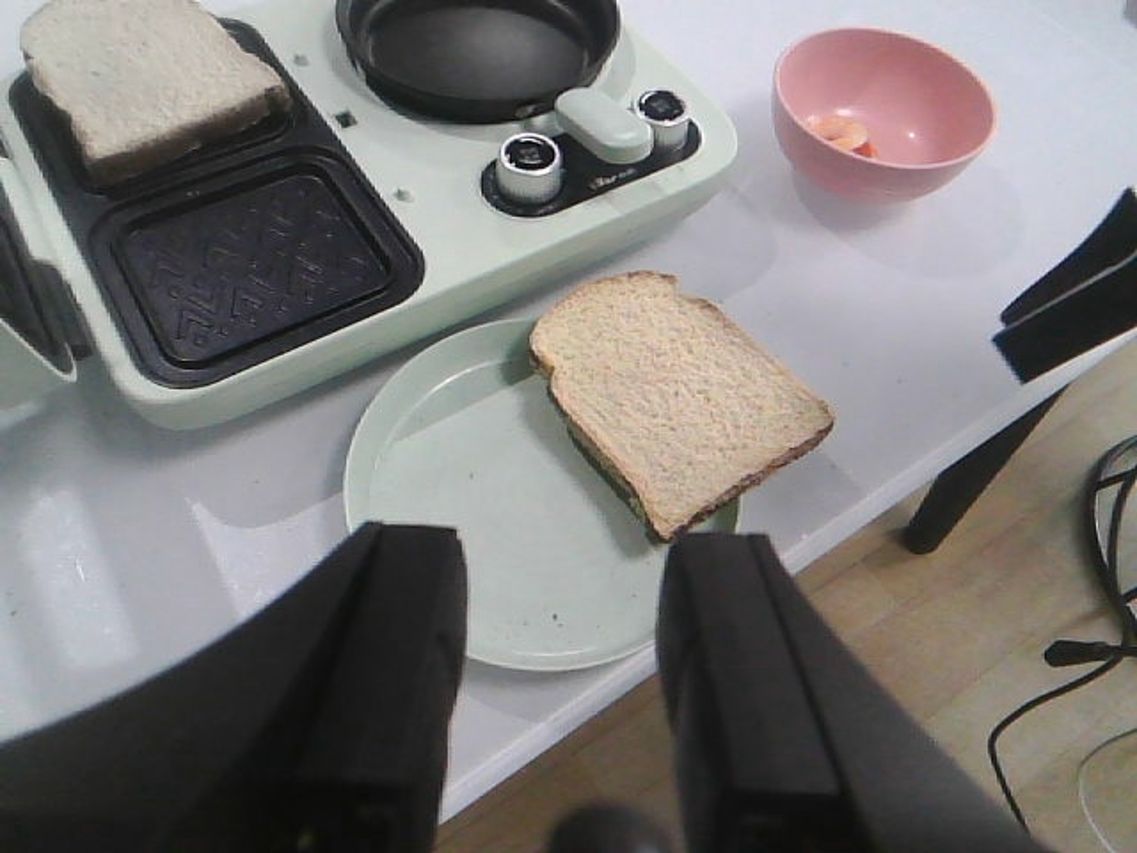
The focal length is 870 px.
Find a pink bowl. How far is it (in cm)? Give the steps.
Position in the image: (926, 111)
Opposite edges: (773, 114), (993, 114)
Size in pixels = 993 − 773 = 220 px
Real size ≈ 13.6 cm
Depth = focal length × real size / size in pixels = 870 × 13.6 / 220 = 53.8 cm
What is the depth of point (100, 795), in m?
0.06
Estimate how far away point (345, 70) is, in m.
0.50
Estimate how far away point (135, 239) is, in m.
0.43
